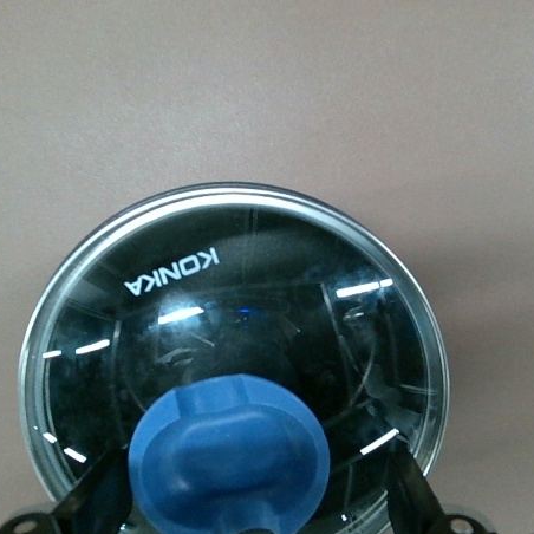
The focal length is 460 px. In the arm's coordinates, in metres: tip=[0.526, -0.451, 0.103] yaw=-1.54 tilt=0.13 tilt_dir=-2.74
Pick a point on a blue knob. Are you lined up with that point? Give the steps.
Blue knob: pixel (230, 455)
Spot straight below the gripper: (260, 461)
Offset right in the picture ~ -0.008 m
Offset up in the picture ~ 0.020 m
Picture right, in the arm's axes = (cos(yaw), sin(yaw)) = (cos(-1.54), sin(-1.54)) = (0.031, -1.000)
Picture up, in the arm's axes = (-sin(yaw), cos(yaw)) = (1.000, 0.031)
Move = offset right * picture right + offset up * picture up = -0.008 * (0.031, -1.000) + 0.020 * (1.000, 0.031) = (0.020, 0.009) m
Goal = tip + move = (0.526, -0.451) + (0.020, 0.009) = (0.546, -0.442) m
Distance to move = sqrt(0.020**2 + 0.009**2) = 0.022 m
Lined up (within 0.02 m)? 0.022 >= 0.02, so no
